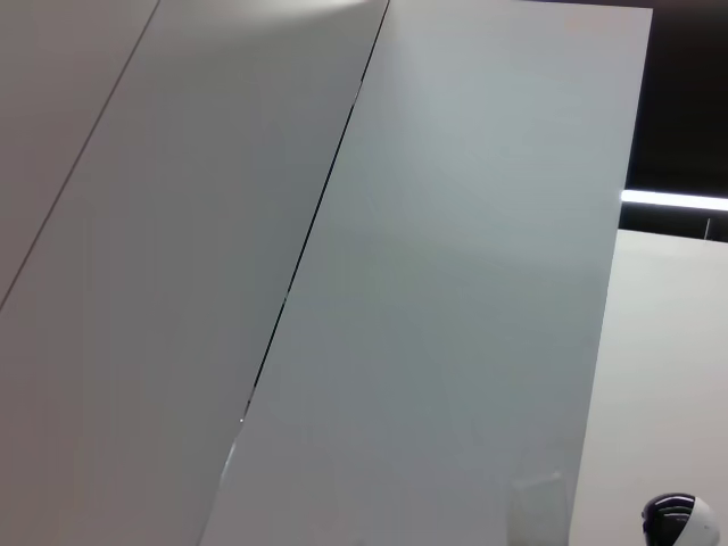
**Question:** Distance of the point at column 634, row 302 from the lens? [cm]
**Answer:** 264.0 cm

**Question:** I'm trying to figure out if the point at column 276, row 371 or the point at column 658, row 470 is closer to the camera. Which?
**Answer:** the point at column 276, row 371

**Question:** Find the distance between the point at column 82, row 33 and the camera. [cm]
**Answer:** 55.8 cm

